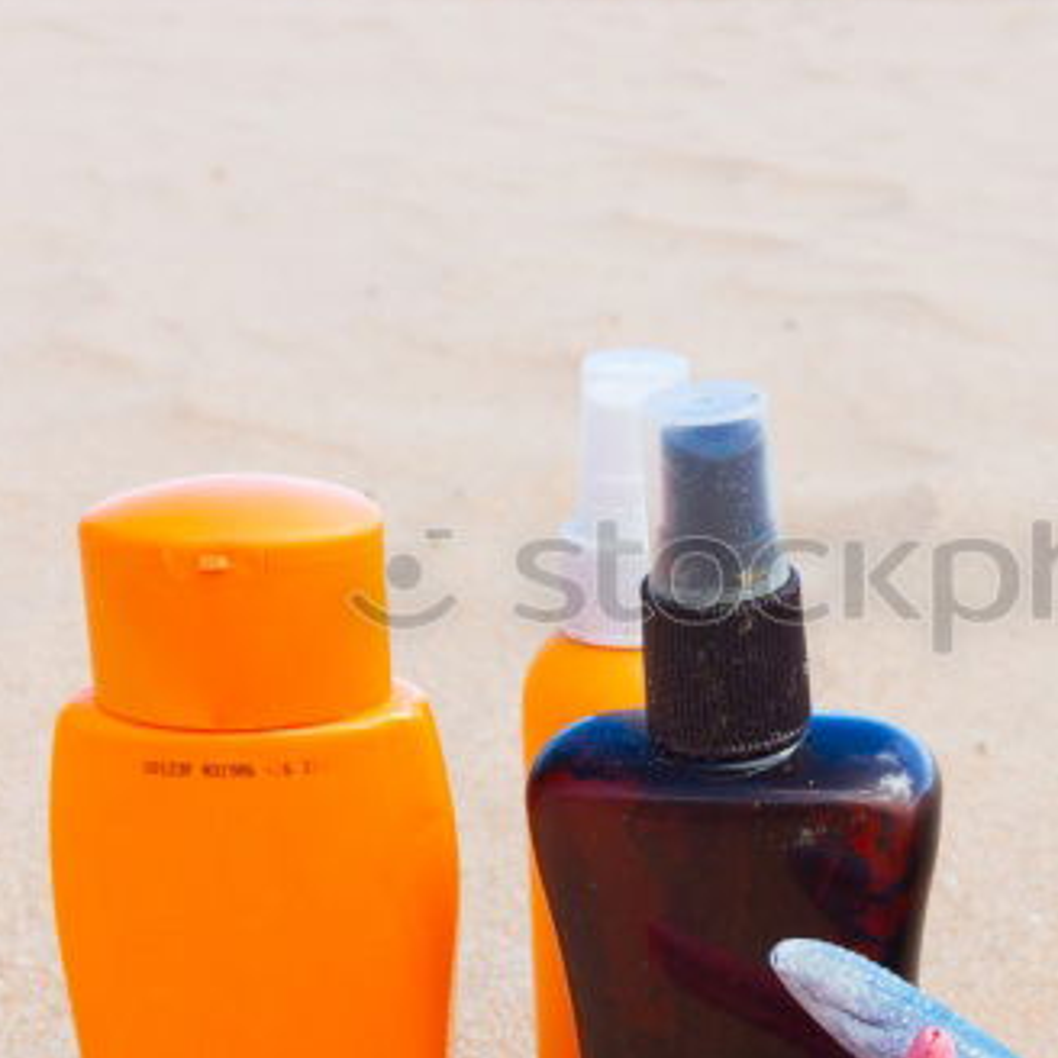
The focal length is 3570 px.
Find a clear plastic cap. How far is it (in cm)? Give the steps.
Position in the image: (614, 491)
Endpoints: (598, 640), (627, 353)
Apparent span = sqrt((627 - 598)**2 + (640 - 353)**2) = 288 px
True span ~ 5.2 cm
Distance = focal length * true span / apparent span = 3570 * 5.2 / 288 = 64.5 cm
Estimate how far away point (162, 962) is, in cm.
62.2
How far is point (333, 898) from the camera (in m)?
0.62
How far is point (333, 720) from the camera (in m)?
0.61
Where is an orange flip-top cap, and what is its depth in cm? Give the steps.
Position in the image: (237, 604)
Endpoints: (85, 595), (385, 611)
Apparent span = sqrt((385 - 85)**2 + (611 - 595)**2) = 300 px
True span ~ 5.1 cm
Distance = focal length * true span / apparent span = 3570 * 5.1 / 300 = 60.7 cm
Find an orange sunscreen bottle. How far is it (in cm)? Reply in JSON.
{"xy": [259, 914], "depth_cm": 61.8}
